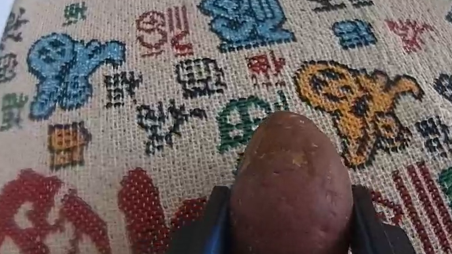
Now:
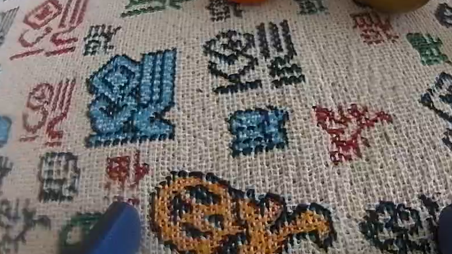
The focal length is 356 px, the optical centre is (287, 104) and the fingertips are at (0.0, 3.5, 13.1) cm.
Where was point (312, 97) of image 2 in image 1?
[382, 14]
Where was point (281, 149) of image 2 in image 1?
[374, 44]
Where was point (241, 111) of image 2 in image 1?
[338, 22]
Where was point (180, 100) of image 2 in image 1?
[290, 17]
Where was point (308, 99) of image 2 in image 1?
[380, 15]
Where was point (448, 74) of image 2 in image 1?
out of view
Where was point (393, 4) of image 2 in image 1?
out of view
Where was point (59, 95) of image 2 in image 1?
[172, 18]
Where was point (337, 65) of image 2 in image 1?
out of view
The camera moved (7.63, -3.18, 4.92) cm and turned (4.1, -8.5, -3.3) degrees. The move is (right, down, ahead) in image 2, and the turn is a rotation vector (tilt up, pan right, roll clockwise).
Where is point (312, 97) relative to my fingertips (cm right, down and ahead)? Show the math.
In image 1: (382, 14)
Lens distortion: small
Without the rotation = (382, 14) rotated by (-4.1, 8.5, 3.3) degrees = (444, 44)
Parallax in x = 444 − 312 = 132 px
Pixels from centre = 444 − 287 = 157 px
Depth = (focal length × move right − pixels from centre × move ahead) ÷ parallax = (356 × 7.63 − 157 × 4.92) ÷ 132 = (2716.28 − 772.44) ÷ 132 = 1943.84 ÷ 132 = 14.7 cm
Right of the camera = (x − centre x) × depth ÷ focal length = (312 − 287) × 14.7 ÷ 356 = 1.0 cm
Down from the camera = (y − centre y) × depth ÷ focal length = (97 − 104) × 14.7 ÷ 356 = -0.3 cm
Offset = (right, down, depth) − fingertips = (1.0, -0.3, 14.7) − (0.0, 3.5, 13.1) = (1.0, -3.8, 1.6) cm
Between the fingers? no
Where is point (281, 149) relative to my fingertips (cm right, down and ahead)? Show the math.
In image 1: (374, 44)
Lens distortion: small
Without the rotation = (374, 44) rotated by (-4.1, 8.5, 3.3) degrees = (434, 74)
Parallax in x = 434 − 281 = 153 px
Pixels from centre = 434 − 287 = 147 px
Depth = (focal length × move right − pixels from centre × move ahead) ÷ parallax = (356 × 7.63 − 147 × 4.92) ÷ 153 = (2716.28 − 723.24) ÷ 153 = 1993.04 ÷ 153 = 13.0 cm
Right of the camera = (x − centre x) × depth ÷ focal length = (281 − 287) × 13.0 ÷ 356 = -0.2 cm
Down from the camera = (y − centre y) × depth ÷ focal length = (149 − 104) × 13.0 ÷ 356 = 1.6 cm
Offset = (right, down, depth) − fingertips = (-0.2, 1.6, 13.0) − (0.0, 3.5, 13.1) = (-0.2, -1.9, -0.1) cm
Between the fingers? maybe
